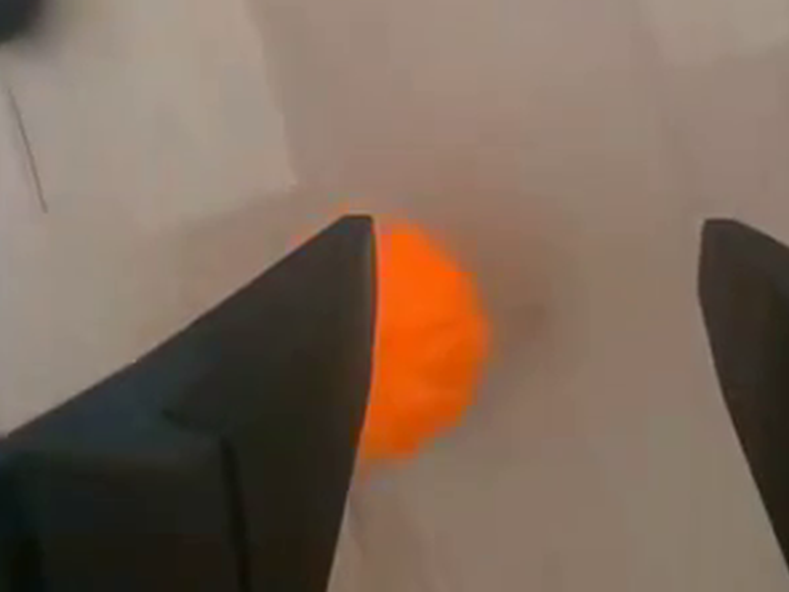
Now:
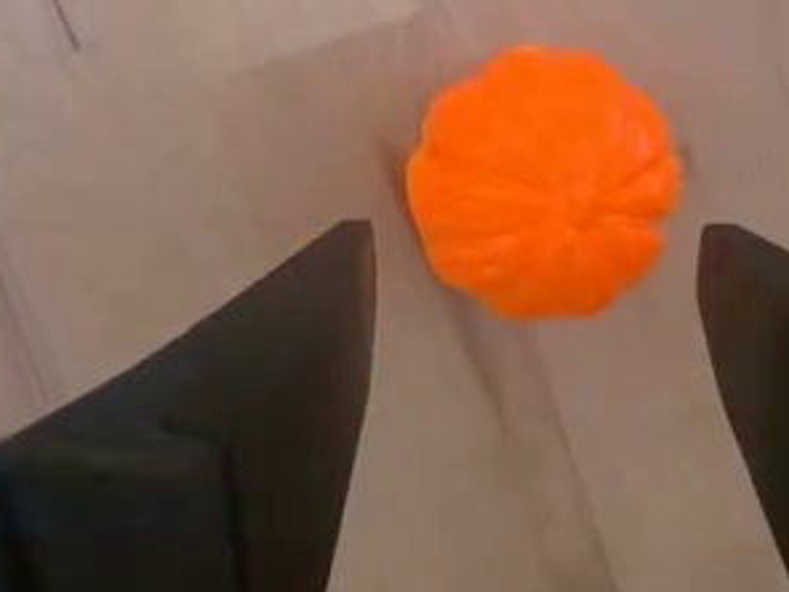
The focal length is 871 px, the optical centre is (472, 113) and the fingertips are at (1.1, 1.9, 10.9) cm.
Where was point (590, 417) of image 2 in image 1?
[445, 552]
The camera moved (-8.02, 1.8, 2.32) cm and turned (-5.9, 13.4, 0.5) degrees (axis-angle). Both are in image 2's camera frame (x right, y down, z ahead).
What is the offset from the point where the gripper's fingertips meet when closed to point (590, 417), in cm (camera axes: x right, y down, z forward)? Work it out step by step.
In image 1: (445, 552)
Lens distortion: small
Without the rotation = (445, 552) rotated by (5.9, -13.4, -0.5) degrees = (245, 458)
Shift in x = 245 - 590 = -345 px
Pixels from centre = 245 - 472 = -227 px
Depth = (focal length * move right - pixels from centre * move ahead) / shift = (871 * (-8.02) - (-227) * 2.32) / (-345) = (-6985.42 - (-526.64)) / (-345) = -6458.78 / (-345) = 18.7 cm
Right of the camera = (x - centre x) * depth / focal length = (590 - 472) * 18.7 / 871 = 2.5 cm
Down from the camera = (y - centre y) * depth / focal length = (417 - 113) * 18.7 / 871 = 6.5 cm
Offset = (right, down, depth) - fingertips = (2.5, 6.5, 18.7) - (1.1, 1.9, 10.9) = (1.4, 4.6, 7.8) cm
Between the fingers? no
